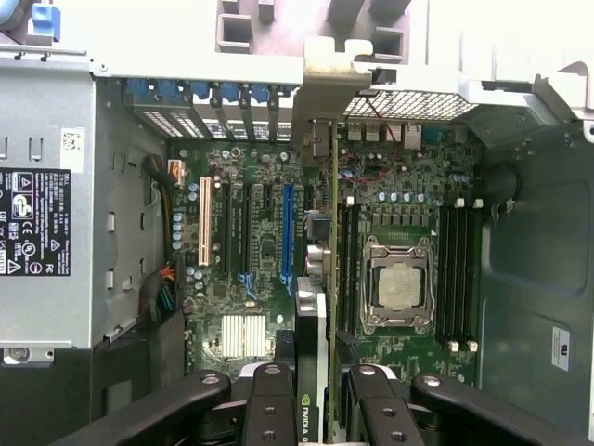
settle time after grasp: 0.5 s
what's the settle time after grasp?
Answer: The settle time after grasp is 0.5 s.
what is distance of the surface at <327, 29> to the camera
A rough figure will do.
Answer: 0.39 m
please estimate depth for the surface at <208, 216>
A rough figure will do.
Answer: 0.35 m
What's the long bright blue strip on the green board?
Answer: It's an expansion card slot.
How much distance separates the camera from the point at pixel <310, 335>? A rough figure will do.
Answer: 0.13 m
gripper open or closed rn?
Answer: Closed on a card
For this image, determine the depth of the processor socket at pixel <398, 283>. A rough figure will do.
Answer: 0.37 m
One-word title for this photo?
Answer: Motherboard
